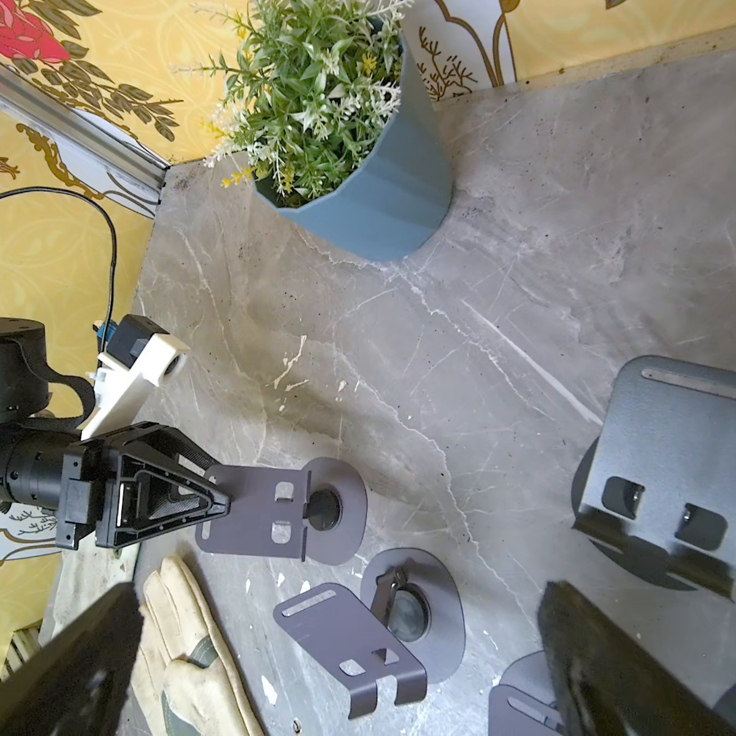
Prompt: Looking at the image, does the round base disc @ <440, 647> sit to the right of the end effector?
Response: Yes.

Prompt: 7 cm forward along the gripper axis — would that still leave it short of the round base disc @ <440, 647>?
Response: Yes.

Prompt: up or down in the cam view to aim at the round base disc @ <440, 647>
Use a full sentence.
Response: From the wrist cam's viewpoint, getting the tool on the round base disc @ <440, 647> means going down.

